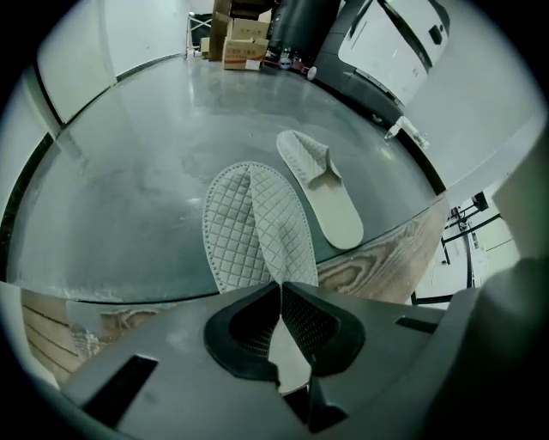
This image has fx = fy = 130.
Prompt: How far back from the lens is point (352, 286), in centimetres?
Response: About 17.6 cm

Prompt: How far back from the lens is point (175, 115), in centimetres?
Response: About 23.2 cm

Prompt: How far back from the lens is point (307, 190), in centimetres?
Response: About 21.8 cm

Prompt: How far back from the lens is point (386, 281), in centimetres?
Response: About 19.5 cm

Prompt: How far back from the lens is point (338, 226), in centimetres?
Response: About 20.7 cm

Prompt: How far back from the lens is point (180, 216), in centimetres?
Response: About 15.4 cm

